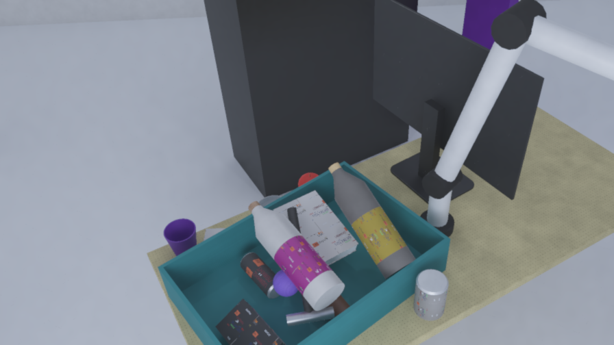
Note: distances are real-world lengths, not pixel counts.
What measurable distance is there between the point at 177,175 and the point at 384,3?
152.7 cm

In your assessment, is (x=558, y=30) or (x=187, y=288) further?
(x=187, y=288)

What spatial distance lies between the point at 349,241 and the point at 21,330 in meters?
1.43

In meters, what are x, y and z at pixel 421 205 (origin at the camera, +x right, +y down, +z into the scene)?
(0.334, 0.095, 1.635)

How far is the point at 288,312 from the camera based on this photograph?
138.0cm

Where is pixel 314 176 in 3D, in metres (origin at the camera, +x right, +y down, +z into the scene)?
(0.021, 0.011, 1.659)

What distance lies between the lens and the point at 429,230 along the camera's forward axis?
1.41m

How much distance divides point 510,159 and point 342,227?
0.45 meters

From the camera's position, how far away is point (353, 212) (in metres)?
1.36

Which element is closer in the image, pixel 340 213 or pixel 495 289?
pixel 495 289

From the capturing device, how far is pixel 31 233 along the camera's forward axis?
2.50 meters

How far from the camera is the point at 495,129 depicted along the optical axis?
1.38 metres

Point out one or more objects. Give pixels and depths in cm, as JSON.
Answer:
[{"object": "cup", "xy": [181, 233], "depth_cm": 155.8}, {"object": "can", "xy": [430, 294], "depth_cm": 127.0}, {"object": "monitor", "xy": [437, 93], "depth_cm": 152.1}]

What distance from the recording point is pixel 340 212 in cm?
162.8

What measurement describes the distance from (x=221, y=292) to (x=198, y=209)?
115.3cm

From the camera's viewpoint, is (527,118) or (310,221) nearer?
(527,118)

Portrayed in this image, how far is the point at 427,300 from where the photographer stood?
1.29m

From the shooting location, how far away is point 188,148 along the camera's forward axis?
2.89 metres
